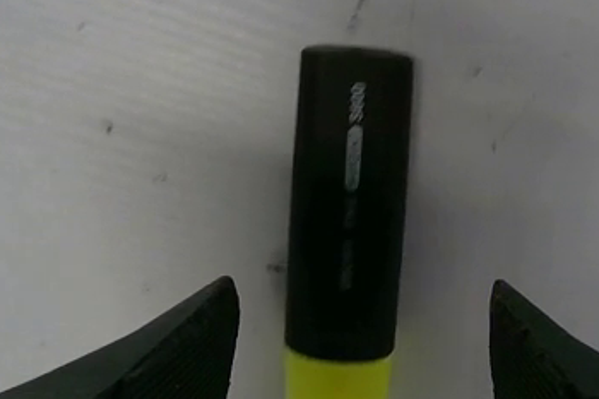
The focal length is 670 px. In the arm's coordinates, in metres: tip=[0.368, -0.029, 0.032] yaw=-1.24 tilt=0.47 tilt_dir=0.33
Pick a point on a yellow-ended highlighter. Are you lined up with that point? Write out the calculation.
Yellow-ended highlighter: pixel (348, 199)
Going straight down, the gripper lands at: (361, 279)
Error right in the image: about -0.003 m
Error up in the image: about 0.020 m
Image right, in the arm's axes = (cos(yaw), sin(yaw)) = (cos(-1.24), sin(-1.24)) = (0.325, -0.946)
Image up, in the arm's axes = (-sin(yaw), cos(yaw)) = (0.946, 0.325)
Move = error right * image right + error up * image up = -0.003 * (0.325, -0.946) + 0.020 * (0.946, 0.325) = (0.018, 0.009) m
Goal = tip + move = (0.368, -0.029) + (0.018, 0.009) = (0.386, -0.020) m
Distance to move = sqrt(0.018^2 + 0.009^2) = 0.02012 m
Lined up (within 0.02 m)? 0.02012 >= 0.02, so no
